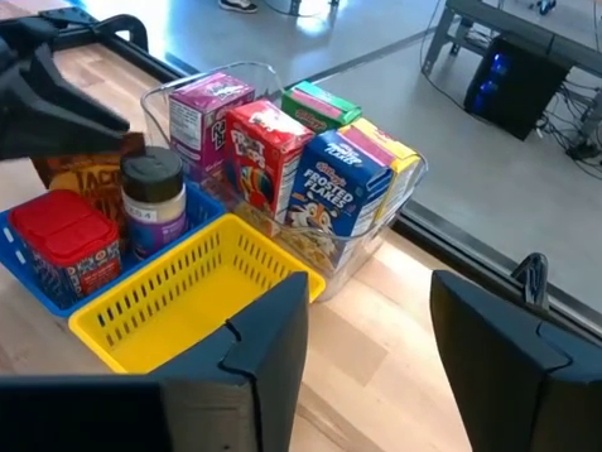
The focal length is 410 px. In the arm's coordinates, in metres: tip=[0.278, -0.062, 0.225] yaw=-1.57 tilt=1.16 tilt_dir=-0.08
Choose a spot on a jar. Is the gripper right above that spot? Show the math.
Jar: at (153, 190)
Going straight down, the gripper lands: below the picture
Gap right in the picture ≈ -0.129 m
Gap up in the picture ≈ 0.168 m
Picture right, in the arm's axes = (cos(yaw), sin(yaw)) = (cos(-1.57), sin(-1.57)) = (0.001, -1.000)
Picture up, in the arm's axes = (-sin(yaw), cos(yaw)) = (1.000, 0.001)
Move = gap right × picture right + gap up × picture up = -0.129 × (0.001, -1.000) + 0.168 × (1.000, 0.001) = (0.168, 0.129) m
New position = tip + move = (0.278, -0.062) + (0.168, 0.129) = (0.446, 0.067) m
Length of the move = √(0.168² + 0.129²) = 0.212 m
Lined up (within 0.02 m)? 0.212 ≥ 0.02, so no
